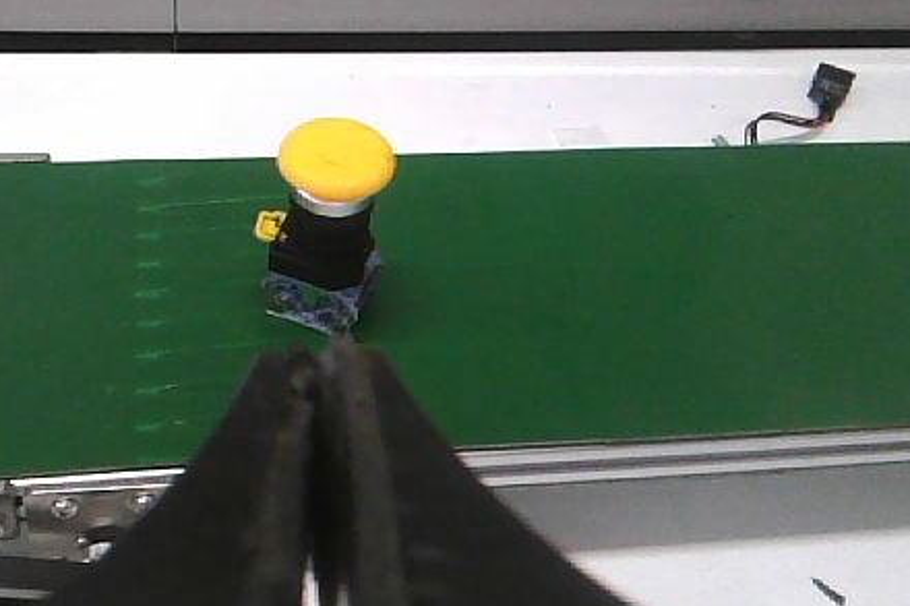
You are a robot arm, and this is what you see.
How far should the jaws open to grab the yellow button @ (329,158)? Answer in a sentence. From the image, the width of the yellow button @ (329,158) is estimated at 3.8 cm.
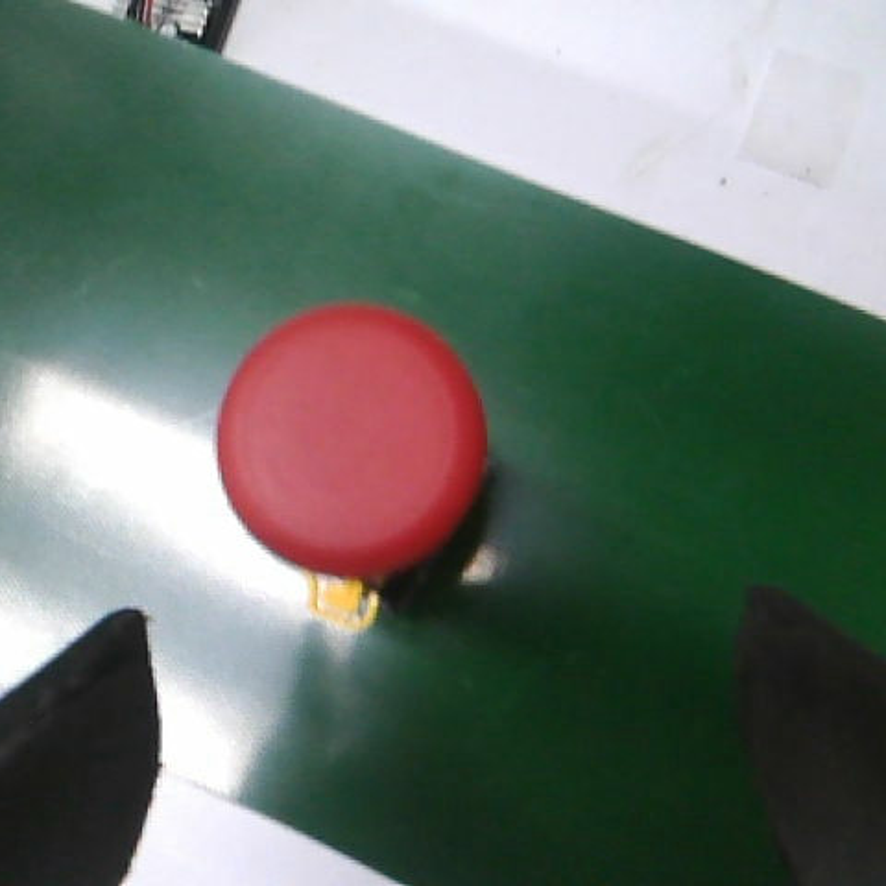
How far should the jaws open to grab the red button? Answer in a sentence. From the image, the width of the red button is estimated at 3.5 cm.
